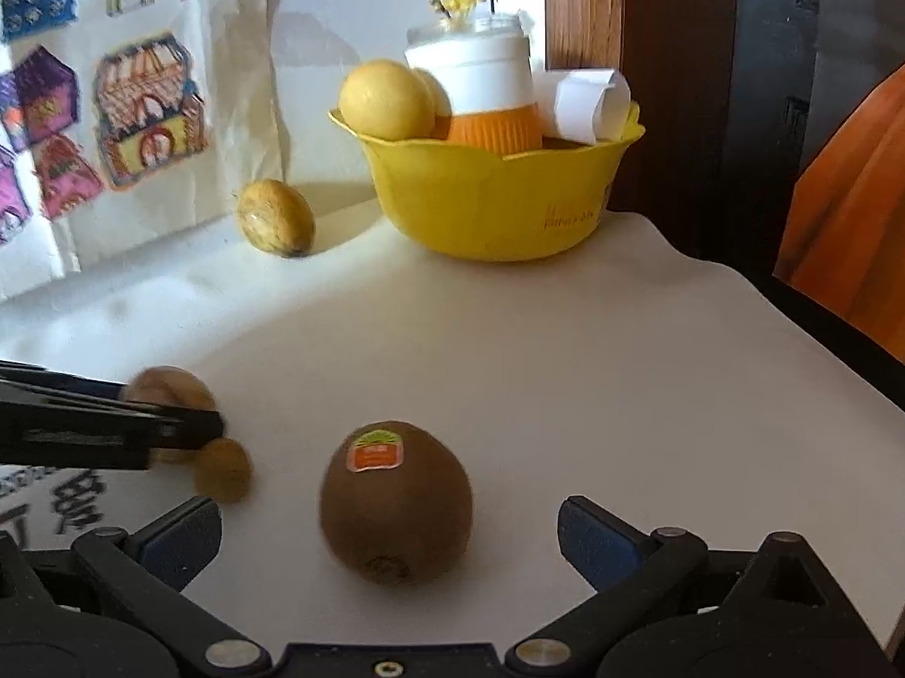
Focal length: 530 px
- Someone says the small brown fruit at <396, 500> is farther from the camera than the white jar at <475, 60>. Are they right?
[A] no [B] yes
- [A]
- Comparing closeness to the camera, which of these claims is accurate: the white jar at <475, 60> is nearer or the small brown fruit at <396, 500> is nearer?
[A] the white jar is nearer [B] the small brown fruit is nearer
- [B]
